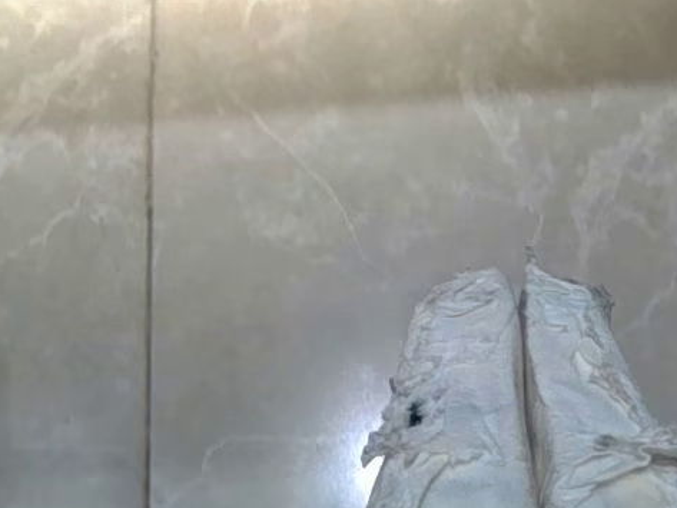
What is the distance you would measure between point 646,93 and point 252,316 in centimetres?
35.9

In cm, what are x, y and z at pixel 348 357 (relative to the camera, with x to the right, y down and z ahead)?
(0.8, 7.5, 66.5)

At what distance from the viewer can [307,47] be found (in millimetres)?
766

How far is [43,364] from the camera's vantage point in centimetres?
68.2

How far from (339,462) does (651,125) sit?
0.361 meters

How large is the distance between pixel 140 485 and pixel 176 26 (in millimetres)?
371

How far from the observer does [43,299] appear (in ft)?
2.299

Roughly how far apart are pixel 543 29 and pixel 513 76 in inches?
2.04

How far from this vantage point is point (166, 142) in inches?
29.26

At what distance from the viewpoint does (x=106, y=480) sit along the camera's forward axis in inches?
25.43

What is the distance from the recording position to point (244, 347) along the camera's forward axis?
674 millimetres

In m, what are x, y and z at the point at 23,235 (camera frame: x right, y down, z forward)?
(-0.234, -0.012, 0.722)

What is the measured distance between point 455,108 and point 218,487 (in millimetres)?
343

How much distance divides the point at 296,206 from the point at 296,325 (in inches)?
3.73

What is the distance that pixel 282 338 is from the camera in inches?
26.53

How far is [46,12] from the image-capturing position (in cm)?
79.8

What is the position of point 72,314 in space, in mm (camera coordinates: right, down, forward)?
(-193, 46, 695)

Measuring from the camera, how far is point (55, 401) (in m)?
0.670
